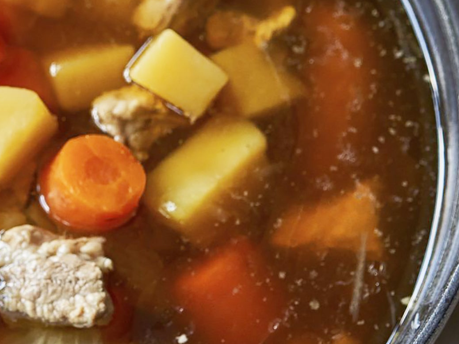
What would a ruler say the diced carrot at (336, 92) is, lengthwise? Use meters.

0.049 m

